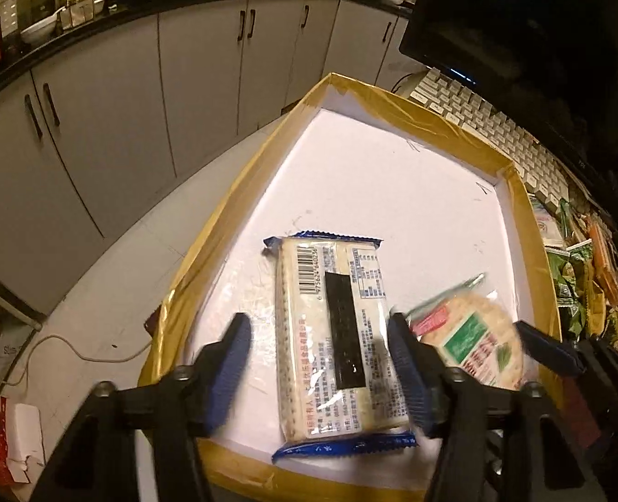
Depth check: is the tray located at <528, 230> in front of the spot at <308, 459> from the camera's point of view? Reply YES or NO.

NO

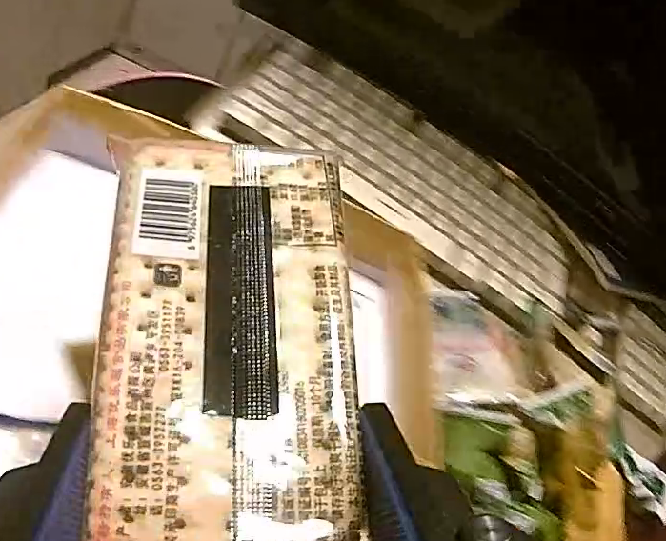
Depth check: is the spot at <36, 71> in front of the speckled cracker pack located at <232, 298> from the camera's point of view? Reply YES or NO.

NO

